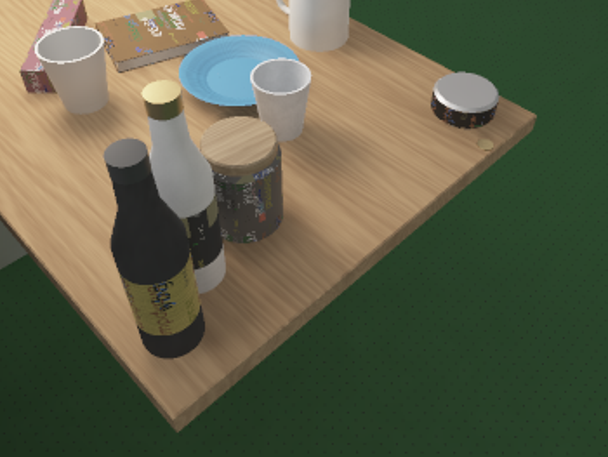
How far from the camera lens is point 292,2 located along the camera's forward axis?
34.90 inches

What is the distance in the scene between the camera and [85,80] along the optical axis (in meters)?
0.786

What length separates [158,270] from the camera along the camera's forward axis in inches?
19.79

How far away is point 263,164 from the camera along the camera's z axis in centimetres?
61.0

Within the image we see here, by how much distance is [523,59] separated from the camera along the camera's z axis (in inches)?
88.70

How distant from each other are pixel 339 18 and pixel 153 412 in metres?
0.941

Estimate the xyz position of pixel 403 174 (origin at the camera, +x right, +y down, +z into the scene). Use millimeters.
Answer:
(120, -65, 755)

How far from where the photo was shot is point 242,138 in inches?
24.62

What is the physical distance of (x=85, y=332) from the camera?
153.3cm

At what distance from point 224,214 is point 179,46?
1.211 ft

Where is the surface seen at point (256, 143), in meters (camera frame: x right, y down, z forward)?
(-0.047, -0.084, 0.620)

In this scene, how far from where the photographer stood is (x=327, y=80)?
34.54 inches

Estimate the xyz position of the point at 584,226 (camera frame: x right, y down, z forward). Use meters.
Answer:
(0.774, -0.005, 1.735)

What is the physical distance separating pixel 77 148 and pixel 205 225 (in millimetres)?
298

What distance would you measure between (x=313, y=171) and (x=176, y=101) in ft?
0.972

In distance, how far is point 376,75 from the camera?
885 millimetres
